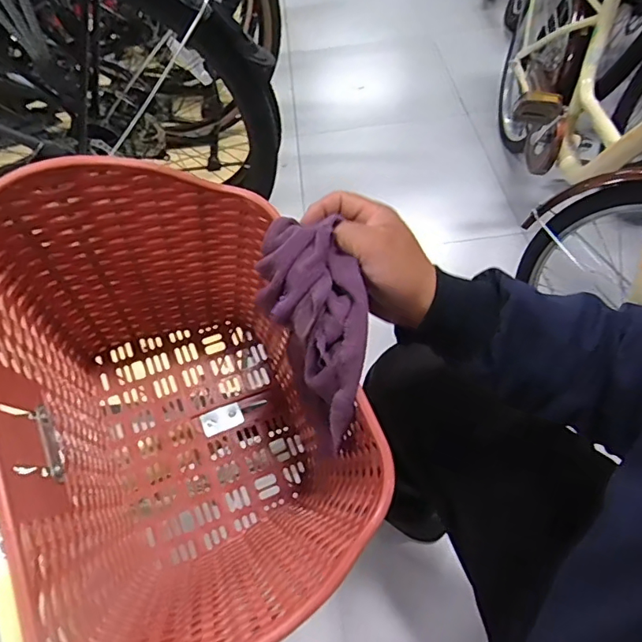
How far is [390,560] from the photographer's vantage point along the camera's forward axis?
0.926 meters

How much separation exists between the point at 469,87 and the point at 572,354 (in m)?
1.586

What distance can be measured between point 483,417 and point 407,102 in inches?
59.54

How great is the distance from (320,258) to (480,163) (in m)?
1.285

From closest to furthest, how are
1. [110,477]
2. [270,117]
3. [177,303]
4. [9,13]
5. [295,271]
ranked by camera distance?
[295,271]
[110,477]
[177,303]
[9,13]
[270,117]

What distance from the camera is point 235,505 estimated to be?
1.779ft

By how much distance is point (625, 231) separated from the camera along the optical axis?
2.948 ft

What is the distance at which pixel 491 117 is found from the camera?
1586 millimetres

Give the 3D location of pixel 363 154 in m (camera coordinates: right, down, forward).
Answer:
(0.141, -0.547, 1.662)

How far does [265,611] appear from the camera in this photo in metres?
0.328

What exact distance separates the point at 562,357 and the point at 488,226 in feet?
3.429

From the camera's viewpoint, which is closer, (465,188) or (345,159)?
(465,188)

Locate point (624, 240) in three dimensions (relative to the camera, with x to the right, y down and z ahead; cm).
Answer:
(54.5, -14.5, 91.1)

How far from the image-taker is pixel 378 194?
157.3 centimetres

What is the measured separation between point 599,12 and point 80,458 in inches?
47.96

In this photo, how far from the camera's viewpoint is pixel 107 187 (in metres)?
0.406

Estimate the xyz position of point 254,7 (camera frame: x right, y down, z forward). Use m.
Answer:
(-0.179, -0.842, 1.361)

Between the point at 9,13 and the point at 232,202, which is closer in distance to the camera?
the point at 232,202

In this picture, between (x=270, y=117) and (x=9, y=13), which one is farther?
(x=270, y=117)

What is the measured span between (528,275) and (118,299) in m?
0.808

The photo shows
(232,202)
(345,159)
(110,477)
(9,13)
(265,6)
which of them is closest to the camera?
(232,202)

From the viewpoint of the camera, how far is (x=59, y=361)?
501 mm

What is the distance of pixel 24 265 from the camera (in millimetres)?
439
